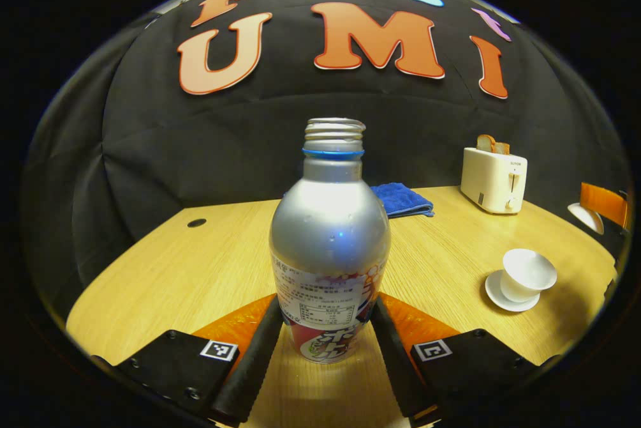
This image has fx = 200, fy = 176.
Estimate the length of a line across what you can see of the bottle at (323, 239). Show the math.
Physical size ≈ 5.3 cm
Edge pixels: (271, 248), (389, 230)
Size in the image = sqrt((389 - 271)^2 + (248 - 230)^2) = 119 px
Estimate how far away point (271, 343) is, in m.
0.09
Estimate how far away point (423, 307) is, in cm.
16.6
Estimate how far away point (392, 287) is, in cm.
20.3
